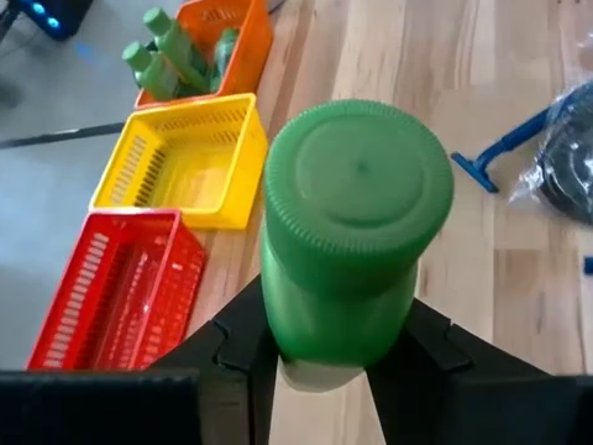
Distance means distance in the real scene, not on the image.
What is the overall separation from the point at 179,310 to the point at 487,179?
0.806 feet

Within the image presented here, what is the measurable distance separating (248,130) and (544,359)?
0.829 feet

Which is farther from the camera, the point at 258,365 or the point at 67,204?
the point at 67,204

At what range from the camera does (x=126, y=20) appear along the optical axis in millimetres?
2717

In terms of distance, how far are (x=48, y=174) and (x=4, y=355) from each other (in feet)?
3.387

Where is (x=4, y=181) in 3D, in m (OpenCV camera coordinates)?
(-1.867, -0.264, 2.469)

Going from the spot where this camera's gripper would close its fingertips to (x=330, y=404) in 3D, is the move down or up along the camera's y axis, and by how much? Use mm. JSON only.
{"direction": "down", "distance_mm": 98}

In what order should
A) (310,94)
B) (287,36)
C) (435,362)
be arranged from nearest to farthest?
(435,362) → (310,94) → (287,36)

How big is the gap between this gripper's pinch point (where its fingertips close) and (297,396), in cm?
18.6

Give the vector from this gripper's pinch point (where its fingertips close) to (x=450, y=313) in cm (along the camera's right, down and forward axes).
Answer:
(9.0, 3.7, 14.3)

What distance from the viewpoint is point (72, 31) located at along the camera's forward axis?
9.830ft

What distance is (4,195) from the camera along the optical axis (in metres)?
2.389

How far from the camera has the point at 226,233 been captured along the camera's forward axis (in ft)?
1.166

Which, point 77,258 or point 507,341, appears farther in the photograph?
point 77,258

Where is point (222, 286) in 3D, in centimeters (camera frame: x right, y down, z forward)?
(-6.2, 5.3, 33.2)

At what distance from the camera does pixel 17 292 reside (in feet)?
6.252

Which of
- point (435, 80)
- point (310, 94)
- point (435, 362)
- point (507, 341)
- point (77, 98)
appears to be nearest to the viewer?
point (435, 362)

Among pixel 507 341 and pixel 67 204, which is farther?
pixel 67 204

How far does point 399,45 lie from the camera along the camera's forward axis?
368mm

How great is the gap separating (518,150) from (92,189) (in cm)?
211.9

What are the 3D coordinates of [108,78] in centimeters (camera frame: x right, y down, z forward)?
(-118.2, -90.1, 246.0)

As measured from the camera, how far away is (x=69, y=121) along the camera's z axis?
7.983ft

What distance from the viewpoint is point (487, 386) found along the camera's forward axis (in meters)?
0.049

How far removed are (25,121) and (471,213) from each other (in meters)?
3.231

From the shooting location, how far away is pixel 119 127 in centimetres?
215.5

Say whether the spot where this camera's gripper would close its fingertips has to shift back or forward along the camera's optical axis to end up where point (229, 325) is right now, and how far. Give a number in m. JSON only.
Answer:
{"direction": "back", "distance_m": 0.037}

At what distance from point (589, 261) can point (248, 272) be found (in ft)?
0.748
